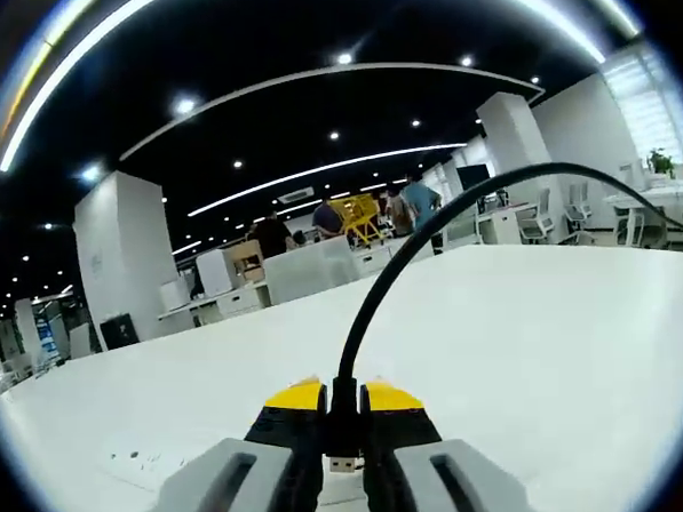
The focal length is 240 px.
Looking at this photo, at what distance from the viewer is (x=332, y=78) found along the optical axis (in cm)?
245.5

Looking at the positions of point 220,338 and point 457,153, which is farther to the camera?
point 457,153

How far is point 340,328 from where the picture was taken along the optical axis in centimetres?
36.5

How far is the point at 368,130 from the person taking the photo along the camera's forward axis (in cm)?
400.1

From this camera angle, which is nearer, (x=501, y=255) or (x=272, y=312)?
(x=501, y=255)

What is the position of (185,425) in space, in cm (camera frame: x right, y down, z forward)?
(-15.7, 16.8, 15.9)

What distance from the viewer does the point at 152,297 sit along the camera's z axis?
210.7 centimetres

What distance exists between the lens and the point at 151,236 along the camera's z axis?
2319mm

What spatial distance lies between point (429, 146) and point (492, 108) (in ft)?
7.508

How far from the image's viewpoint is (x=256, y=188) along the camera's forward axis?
4588 millimetres

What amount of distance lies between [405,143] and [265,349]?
17.409 ft

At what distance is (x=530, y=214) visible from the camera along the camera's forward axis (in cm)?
224.1

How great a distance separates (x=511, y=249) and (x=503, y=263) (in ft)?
0.488

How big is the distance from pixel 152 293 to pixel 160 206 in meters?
1.256

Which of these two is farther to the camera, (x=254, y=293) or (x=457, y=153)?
(x=457, y=153)

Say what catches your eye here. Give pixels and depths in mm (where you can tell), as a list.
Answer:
- socket strip (144, 465)
- data cable (362, 318)
- worktop (522, 354): 148 mm

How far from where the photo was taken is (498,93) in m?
2.491

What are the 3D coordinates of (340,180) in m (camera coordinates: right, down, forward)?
(-0.026, -1.707, 5.243)
